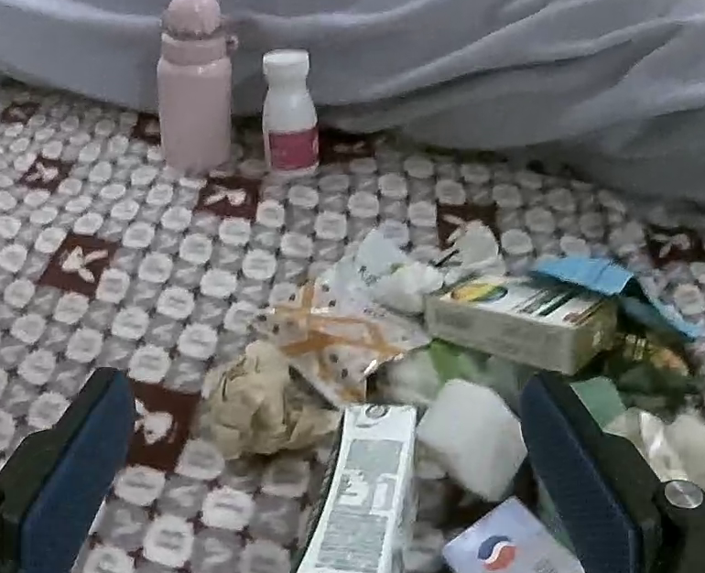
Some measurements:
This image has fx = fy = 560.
Along the viewing direction, how far away is the spot at pixel <60, 390>?
[A] 194 cm
[B] 31 cm
[C] 57 cm
[D] 105 cm
[B]

Determine whether the spot at pixel <24, 129> is positioned at a distance of less than 100 cm from the camera.
[A] Yes
[B] No
[A]

I want to know how far the spot at pixel <375, 321> is from the spot at pixel <495, 4>.
[A] 53 cm
[B] 103 cm
[C] 27 cm
[D] 14 cm
[C]

Looking at this photo, would you say the spot at pixel <286, 288> is nearer to the camera than the spot at pixel <354, 533>?
[A] Yes
[B] No
[B]

